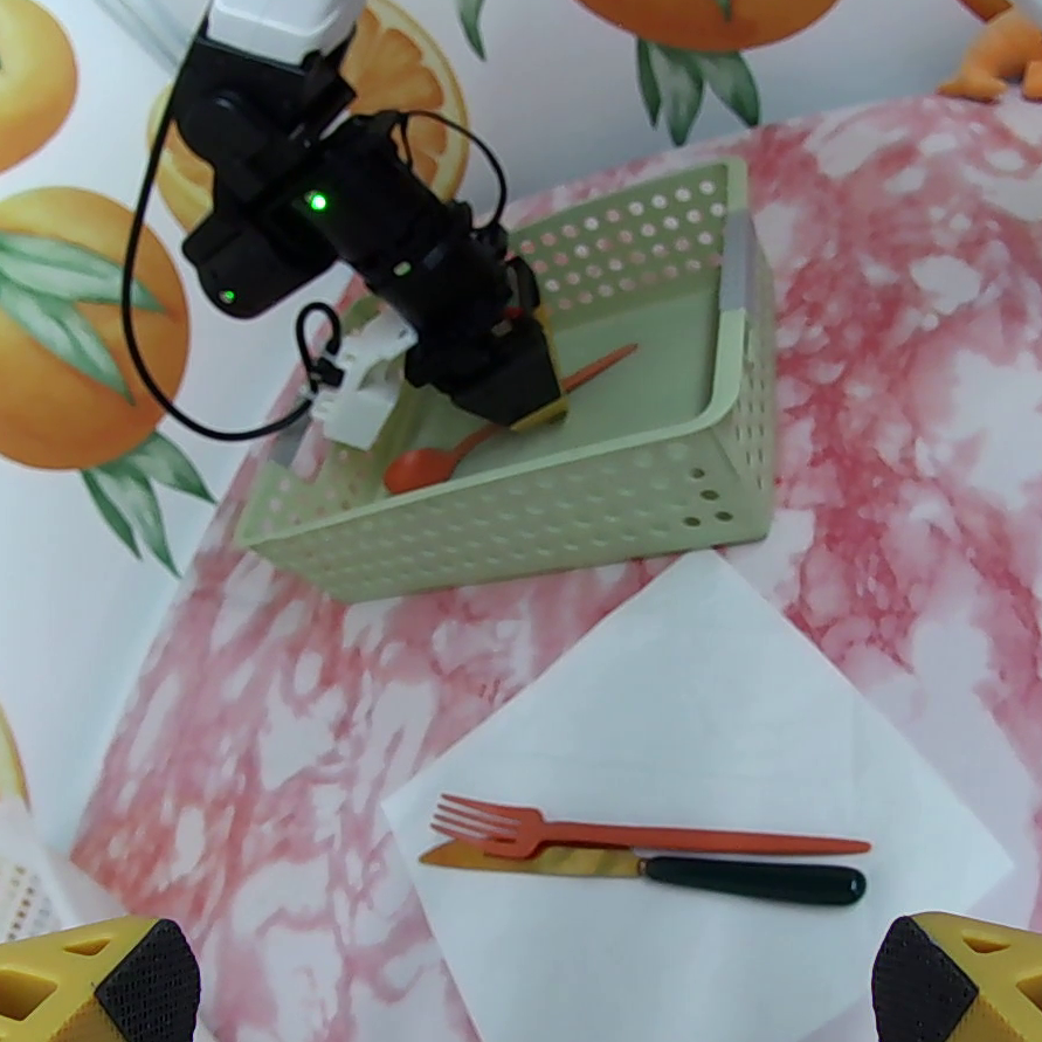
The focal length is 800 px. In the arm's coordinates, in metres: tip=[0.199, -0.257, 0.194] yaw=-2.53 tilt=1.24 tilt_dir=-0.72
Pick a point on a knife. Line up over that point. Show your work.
Knife: pixel (643, 869)
Going straight down, the gripper lands at: (817, 1025)
Gap right in the picture ≈ -0.054 m
Gap up in the picture ≈ 0.071 m
Picture right, in the arm's axes = (cos(yaw), sin(yaw)) = (cos(-2.53), sin(-2.53)) = (-0.819, -0.574)
Picture up, in the arm's axes = (-sin(yaw), cos(yaw)) = (0.574, -0.819)
Move = gap right × picture right + gap up × picture up = -0.054 × (-0.819, -0.574) + 0.071 × (0.574, -0.819) = (0.085, -0.027) m
Target = tip + move = (0.199, -0.257) + (0.085, -0.027) = (0.284, -0.284) m
Length of the move = √(0.085² + (-0.027)²) = 0.089 m
Lined up before the move (within 0.02 m)? 0.089 ≥ 0.02, so no
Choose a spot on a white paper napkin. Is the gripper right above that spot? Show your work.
White paper napkin: pixel (737, 708)
Going straight down, the gripper lands at: (817, 1025)
Gap right in the picture ≈ -0.010 m
Gap up in the picture ≈ 0.128 m
Picture right, in the arm's axes = (cos(yaw), sin(yaw)) = (cos(-2.53), sin(-2.53)) = (-0.819, -0.574)
Picture up, in the arm's axes = (-sin(yaw), cos(yaw)) = (0.574, -0.819)
Move = gap right × picture right + gap up × picture up = -0.010 × (-0.819, -0.574) + 0.128 × (0.574, -0.819) = (0.082, -0.099) m
Target = tip + move = (0.199, -0.257) + (0.082, -0.099) = (0.281, -0.356) m
Length of the move = √(0.082² + (-0.099)²) = 0.129 m
Lined up (within 0.02 m)? 0.129 ≥ 0.02, so no
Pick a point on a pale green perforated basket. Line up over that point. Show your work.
Pale green perforated basket: pixel (561, 521)
Going straight down, the gripper lands at: (817, 1025)
Gap right in the picture ≈ -0.058 m
Gap up in the picture ≈ 0.218 m
Picture right, in the arm's axes = (cos(yaw), sin(yaw)) = (cos(-2.53), sin(-2.53)) = (-0.819, -0.574)
Picture up, in the arm's axes = (-sin(yaw), cos(yaw)) = (0.574, -0.819)
Move = gap right × picture right + gap up × picture up = -0.058 × (-0.819, -0.574) + 0.218 × (0.574, -0.819) = (0.173, -0.145) m
Target = tip + move = (0.199, -0.257) + (0.173, -0.145) = (0.372, -0.402) m
Length of the move = √(0.173² + (-0.145)²) = 0.226 m
Lined up before the move (within 0.02 m)? 0.226 ≥ 0.02, so no
